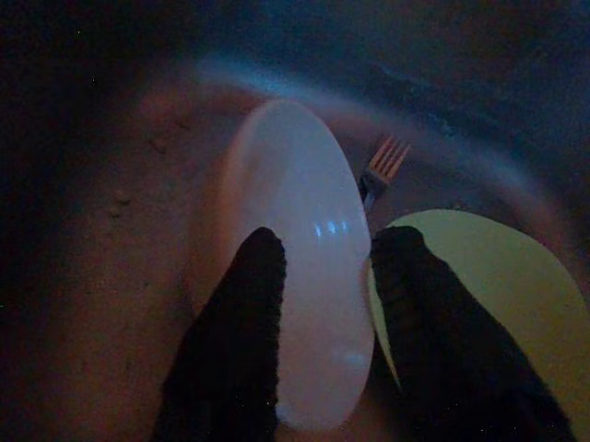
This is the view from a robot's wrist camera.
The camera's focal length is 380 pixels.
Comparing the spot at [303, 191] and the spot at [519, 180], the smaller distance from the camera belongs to the spot at [303, 191].
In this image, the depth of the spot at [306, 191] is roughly 0.229 m.
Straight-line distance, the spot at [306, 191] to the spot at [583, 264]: 0.263 m.
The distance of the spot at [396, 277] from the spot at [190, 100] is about 0.232 m.
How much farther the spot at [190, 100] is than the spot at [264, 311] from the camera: 0.196 m.
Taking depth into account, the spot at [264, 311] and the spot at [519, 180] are 0.356 m apart.
